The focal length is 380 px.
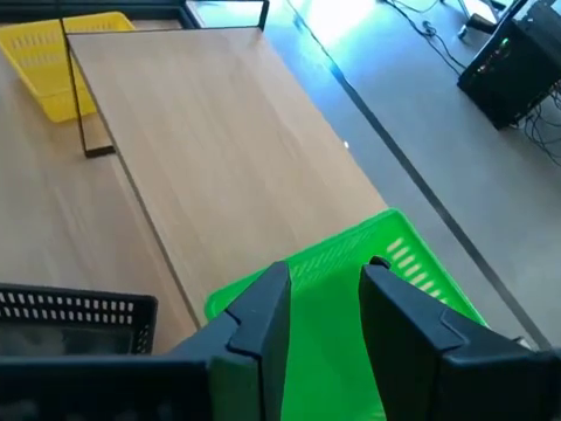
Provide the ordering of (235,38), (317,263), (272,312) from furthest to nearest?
(235,38), (317,263), (272,312)

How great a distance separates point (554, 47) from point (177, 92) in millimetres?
2630

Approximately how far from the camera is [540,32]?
220.1cm

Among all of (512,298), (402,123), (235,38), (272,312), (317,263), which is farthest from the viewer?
(402,123)

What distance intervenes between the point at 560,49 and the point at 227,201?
2683mm

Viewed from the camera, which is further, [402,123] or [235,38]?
[402,123]

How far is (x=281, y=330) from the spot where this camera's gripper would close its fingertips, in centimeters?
3.4

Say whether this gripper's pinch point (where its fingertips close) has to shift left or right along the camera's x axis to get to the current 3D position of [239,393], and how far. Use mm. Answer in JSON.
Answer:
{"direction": "left", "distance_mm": 18}

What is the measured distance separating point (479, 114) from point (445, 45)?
71.8 cm

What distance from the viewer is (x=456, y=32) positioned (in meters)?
2.98

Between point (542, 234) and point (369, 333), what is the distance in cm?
233.9

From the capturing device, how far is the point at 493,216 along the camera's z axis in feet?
6.32

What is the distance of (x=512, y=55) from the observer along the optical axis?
2275 millimetres

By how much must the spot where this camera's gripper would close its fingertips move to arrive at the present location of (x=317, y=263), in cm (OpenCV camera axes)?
(1.1, 1.6, 13.8)

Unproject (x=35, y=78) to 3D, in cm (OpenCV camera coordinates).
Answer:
(-28.9, -15.5, 45.3)

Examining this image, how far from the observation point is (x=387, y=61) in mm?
2408

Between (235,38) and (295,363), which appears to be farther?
(235,38)

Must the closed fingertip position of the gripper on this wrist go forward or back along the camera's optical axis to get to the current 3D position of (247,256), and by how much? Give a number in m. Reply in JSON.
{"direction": "forward", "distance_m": 0.166}

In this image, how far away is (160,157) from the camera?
11.65 inches

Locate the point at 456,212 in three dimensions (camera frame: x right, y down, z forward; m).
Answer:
(0.868, 0.009, 1.850)

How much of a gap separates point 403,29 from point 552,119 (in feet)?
3.97

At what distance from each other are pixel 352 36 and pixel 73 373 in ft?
8.83

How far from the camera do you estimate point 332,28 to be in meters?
2.41

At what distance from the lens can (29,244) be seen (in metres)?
0.37

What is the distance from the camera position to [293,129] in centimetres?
36.3

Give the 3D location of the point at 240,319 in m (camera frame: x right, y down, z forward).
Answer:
(-0.007, 0.020, 0.070)
